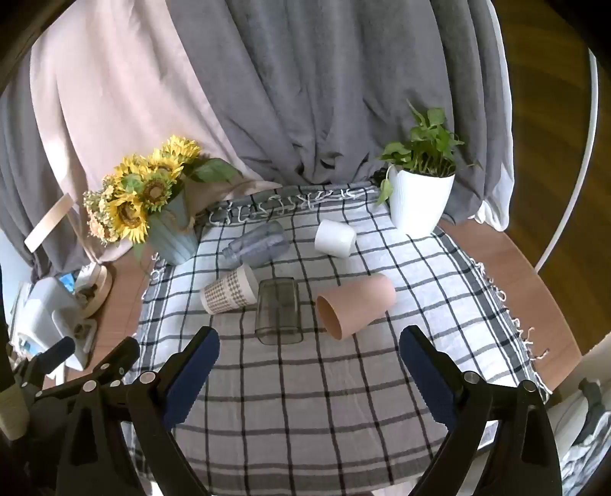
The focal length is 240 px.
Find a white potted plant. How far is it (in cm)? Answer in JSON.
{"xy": [420, 191], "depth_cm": 38.8}
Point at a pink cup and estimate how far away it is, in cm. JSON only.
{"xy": [355, 305], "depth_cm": 30.7}
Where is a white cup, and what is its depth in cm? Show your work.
Pixel: (335, 237)
Edge pixels: (316, 234), (354, 243)
Apparent span = sqrt((354 - 316)**2 + (243 - 234)**2) = 39 px
Physical span ~ 7.3 cm
Distance = focal length * physical span / apparent span = 240 * 7.3 / 39 = 44.9 cm
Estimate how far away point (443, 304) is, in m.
0.354
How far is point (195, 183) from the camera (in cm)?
50.5
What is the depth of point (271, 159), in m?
0.520
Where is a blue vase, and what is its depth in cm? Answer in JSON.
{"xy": [173, 238], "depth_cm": 44.4}
